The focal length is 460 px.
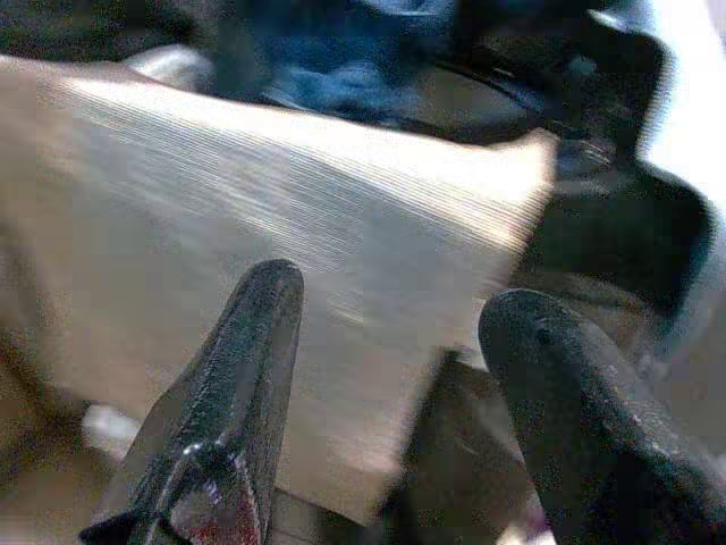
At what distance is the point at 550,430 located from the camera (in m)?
0.075

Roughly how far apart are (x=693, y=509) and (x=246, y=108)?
26.0 centimetres

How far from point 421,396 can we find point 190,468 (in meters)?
0.254

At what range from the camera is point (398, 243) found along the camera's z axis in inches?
9.30

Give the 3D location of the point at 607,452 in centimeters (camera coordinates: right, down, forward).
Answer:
(3.2, 2.5, 6.1)

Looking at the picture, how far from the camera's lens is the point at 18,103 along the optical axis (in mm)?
269

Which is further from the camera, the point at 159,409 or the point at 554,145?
the point at 554,145

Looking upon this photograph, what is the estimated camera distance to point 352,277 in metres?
0.256

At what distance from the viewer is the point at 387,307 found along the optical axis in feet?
0.851

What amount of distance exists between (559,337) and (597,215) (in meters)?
0.170

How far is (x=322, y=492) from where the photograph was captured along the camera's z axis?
0.388 m

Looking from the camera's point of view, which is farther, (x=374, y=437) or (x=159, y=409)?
(x=374, y=437)

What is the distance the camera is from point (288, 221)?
250 millimetres

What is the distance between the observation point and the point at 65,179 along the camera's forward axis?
28.5 centimetres

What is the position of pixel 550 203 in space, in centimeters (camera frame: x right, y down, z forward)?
(9.0, -3.0, 22.2)

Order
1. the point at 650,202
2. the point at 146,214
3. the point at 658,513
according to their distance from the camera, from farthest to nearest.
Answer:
the point at 146,214 > the point at 650,202 > the point at 658,513

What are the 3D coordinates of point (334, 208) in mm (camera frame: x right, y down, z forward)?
(-15, -30, 238)

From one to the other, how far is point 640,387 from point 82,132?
0.300 m

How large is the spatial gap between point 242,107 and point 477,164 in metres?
0.134

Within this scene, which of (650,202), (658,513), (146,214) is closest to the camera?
(658,513)

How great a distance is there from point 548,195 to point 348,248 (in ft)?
0.338

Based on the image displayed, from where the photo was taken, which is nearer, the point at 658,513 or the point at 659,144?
the point at 658,513

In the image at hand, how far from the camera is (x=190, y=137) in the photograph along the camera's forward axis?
0.808 feet
